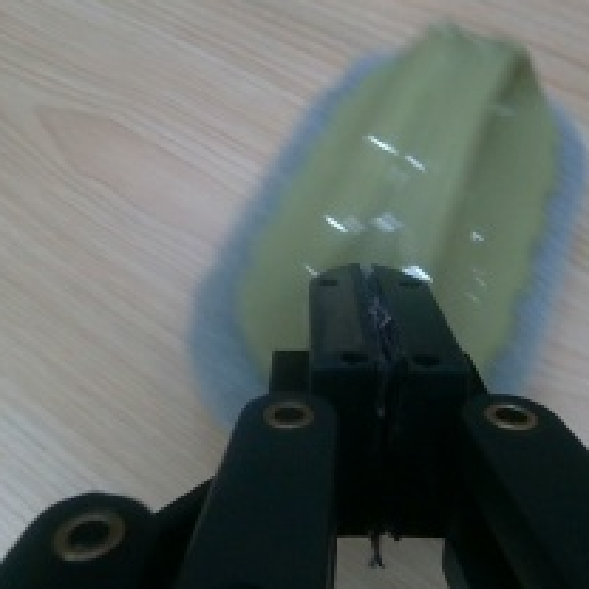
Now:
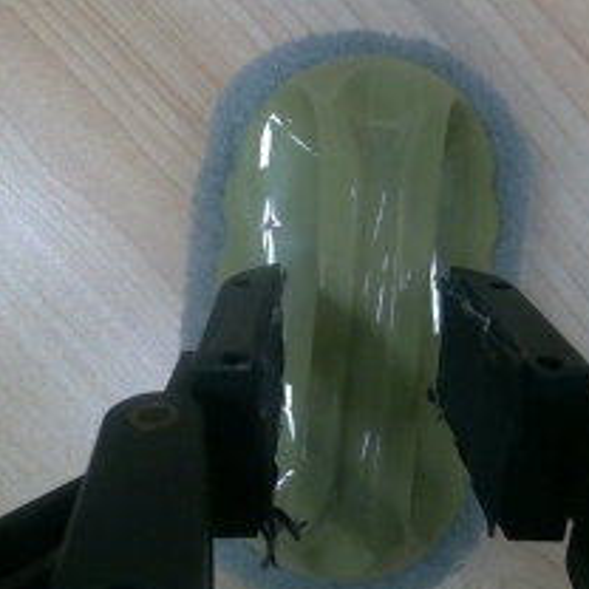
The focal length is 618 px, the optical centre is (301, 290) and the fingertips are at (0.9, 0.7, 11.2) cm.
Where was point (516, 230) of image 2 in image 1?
[564, 194]
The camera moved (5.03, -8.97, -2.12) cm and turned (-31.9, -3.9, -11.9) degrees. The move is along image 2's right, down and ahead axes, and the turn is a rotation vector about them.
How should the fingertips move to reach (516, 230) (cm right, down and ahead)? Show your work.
Match in image 1: (564, 194)
Lens distortion: small
Corrected for the turn = (564, 194) rotated by (31.9, 3.9, 11.9) degrees = (758, -160)
Shift in y = -160 - 230 = -390 px
Pixels from centre = -160 - 290 = -450 px
Depth = (focal length * move down - pixels from centre * move ahead) / shift = (618 * (-8.97) - (-450) * (-2.12)) / (-390) = (-5543.46 - 954) / (-390) = -6497.46 / (-390) = 16.7 cm
Right of the camera = (x - centre x) * depth / focal length = (516 - 301) * 16.7 / 618 = 5.8 cm
Down from the camera = (y - centre y) * depth / focal length = (230 - 290) * 16.7 / 618 = -1.6 cm
Offset = (right, down, depth) - fingertips = (5.8, -1.6, 16.7) - (0.9, 0.7, 11.2) = (4.9, -2.3, 5.5) cm
If I closed now, would that point be between the fingertips? no
